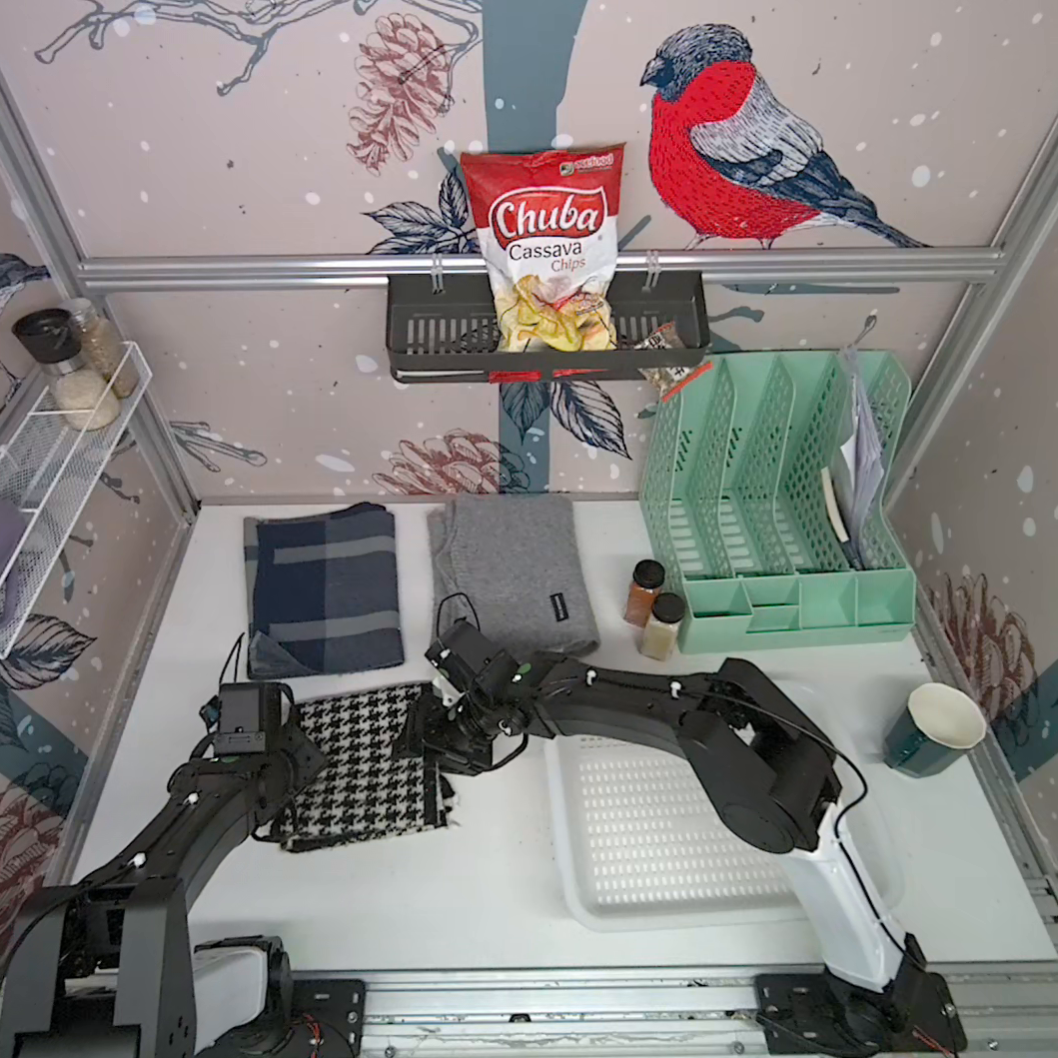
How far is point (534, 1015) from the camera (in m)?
0.762
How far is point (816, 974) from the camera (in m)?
0.768
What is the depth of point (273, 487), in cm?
126.9
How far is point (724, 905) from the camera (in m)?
0.827
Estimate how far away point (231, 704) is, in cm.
72.5
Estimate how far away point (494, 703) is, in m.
0.734
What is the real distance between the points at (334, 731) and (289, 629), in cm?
19.4
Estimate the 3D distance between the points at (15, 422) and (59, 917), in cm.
60.9
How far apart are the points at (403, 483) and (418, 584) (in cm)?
22.9
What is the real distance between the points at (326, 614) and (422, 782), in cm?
31.7
